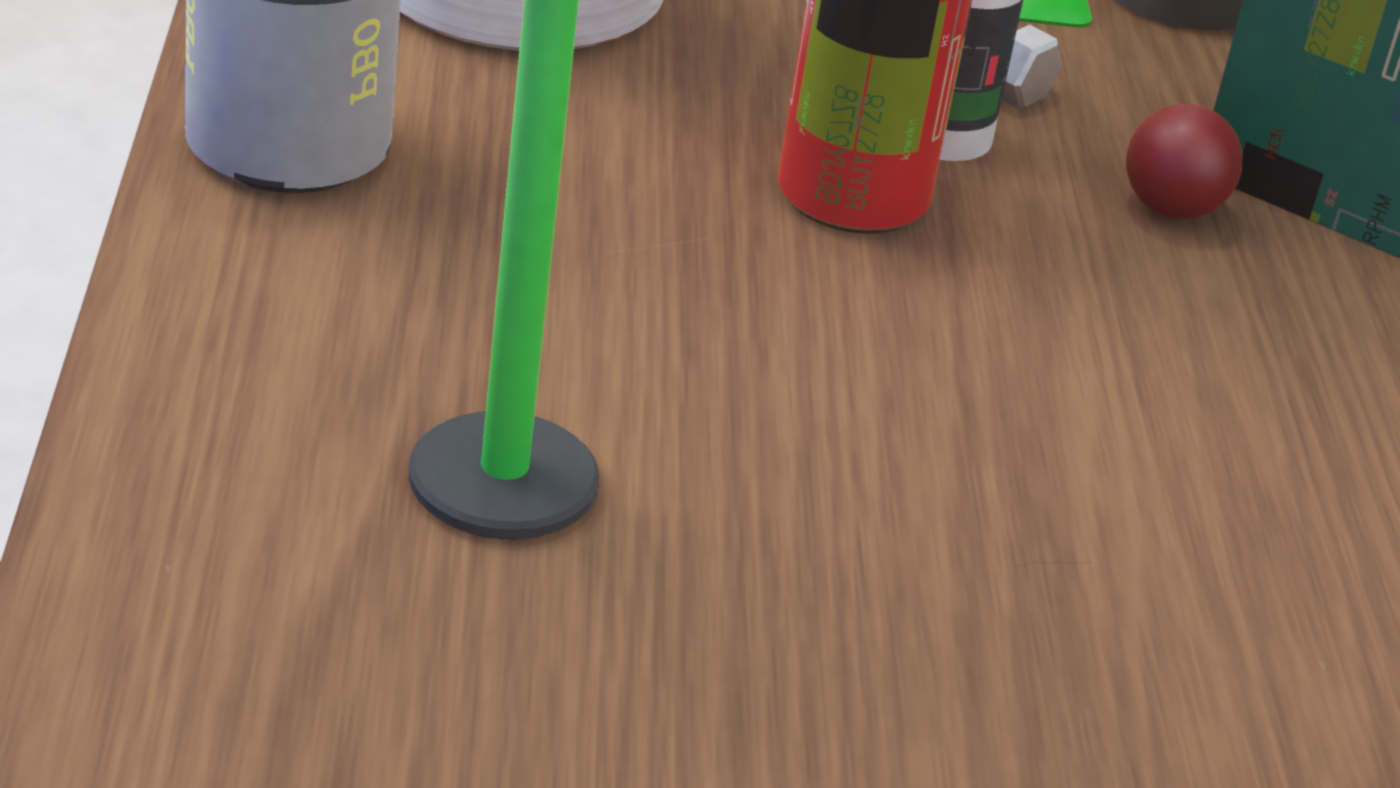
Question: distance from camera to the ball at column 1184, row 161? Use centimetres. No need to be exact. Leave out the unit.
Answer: 110

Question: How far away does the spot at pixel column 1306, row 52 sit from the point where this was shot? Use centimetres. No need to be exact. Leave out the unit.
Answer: 111

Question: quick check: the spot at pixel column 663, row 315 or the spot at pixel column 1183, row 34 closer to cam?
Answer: spot at pixel column 663, row 315

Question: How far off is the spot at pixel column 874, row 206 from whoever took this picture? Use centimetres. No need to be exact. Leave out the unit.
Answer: 108

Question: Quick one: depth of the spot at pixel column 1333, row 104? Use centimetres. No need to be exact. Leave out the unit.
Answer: 111

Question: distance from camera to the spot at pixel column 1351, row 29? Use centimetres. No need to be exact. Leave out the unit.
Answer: 109

